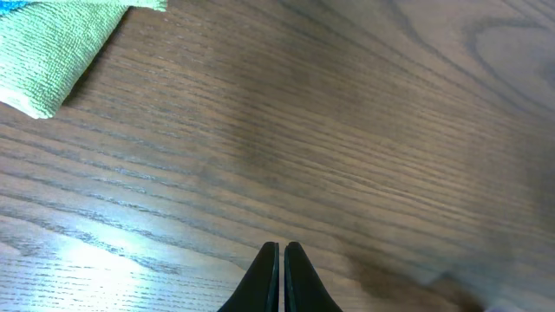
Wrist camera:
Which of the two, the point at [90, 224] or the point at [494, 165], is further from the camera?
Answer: From the camera's viewpoint, the farther of the point at [90, 224] and the point at [494, 165] is the point at [494, 165].
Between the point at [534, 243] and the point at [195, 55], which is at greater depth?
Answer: Measured from the camera, the farther of the point at [534, 243] and the point at [195, 55] is the point at [534, 243].
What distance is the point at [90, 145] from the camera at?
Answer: In camera coordinates, the point at [90, 145] has a depth of 17.8 centimetres.
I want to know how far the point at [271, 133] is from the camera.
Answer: From the viewpoint of this photo, the point at [271, 133] is 20.9 centimetres away.
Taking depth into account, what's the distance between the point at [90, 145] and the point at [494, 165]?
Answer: Straight-line distance, the point at [90, 145] to the point at [494, 165]: 33.9 centimetres.
